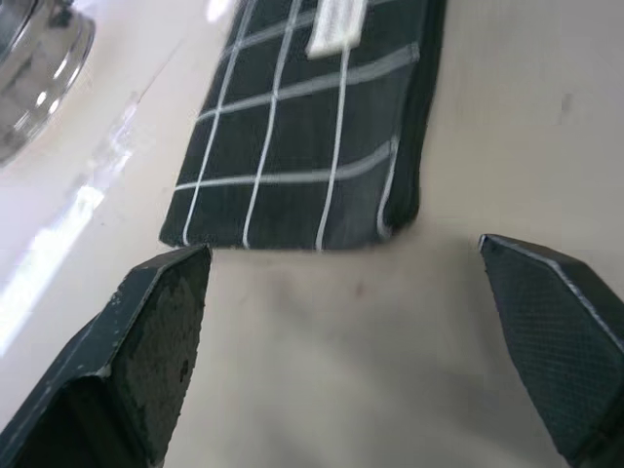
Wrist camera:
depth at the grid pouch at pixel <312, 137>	142 millimeters
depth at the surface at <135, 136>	244 millimeters
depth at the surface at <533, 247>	83 millimeters
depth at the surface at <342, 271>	124 millimeters
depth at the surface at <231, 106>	179 millimeters
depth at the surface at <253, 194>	151 millimeters
